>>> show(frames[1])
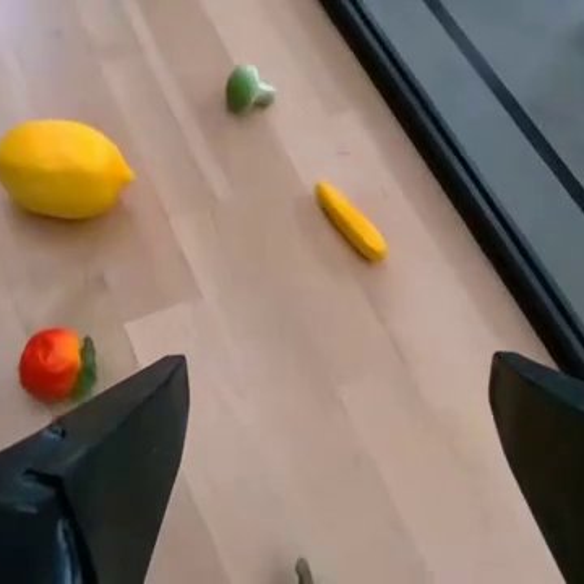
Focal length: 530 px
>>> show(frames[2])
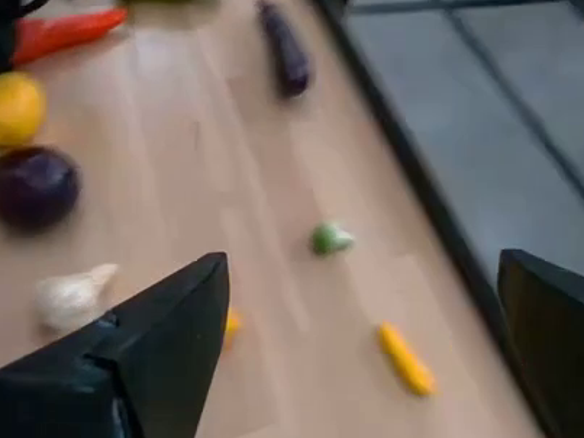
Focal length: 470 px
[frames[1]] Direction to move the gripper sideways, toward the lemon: left.
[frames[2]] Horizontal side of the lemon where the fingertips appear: right
